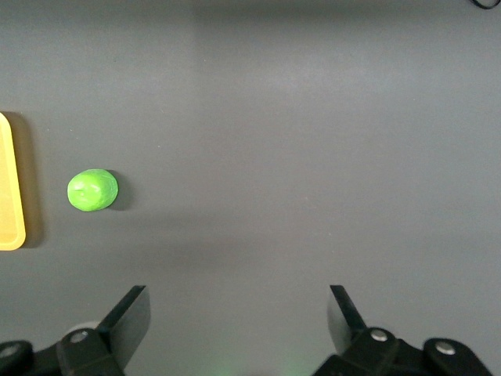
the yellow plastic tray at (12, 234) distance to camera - 60 cm
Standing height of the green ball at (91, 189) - 7 cm
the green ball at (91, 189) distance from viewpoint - 51 cm
